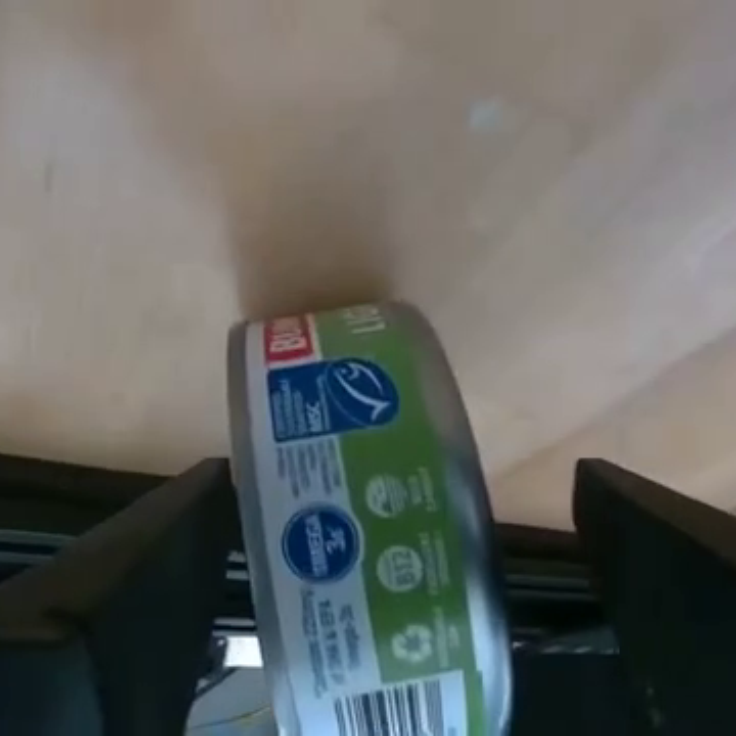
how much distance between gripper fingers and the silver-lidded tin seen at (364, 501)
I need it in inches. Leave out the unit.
0.7
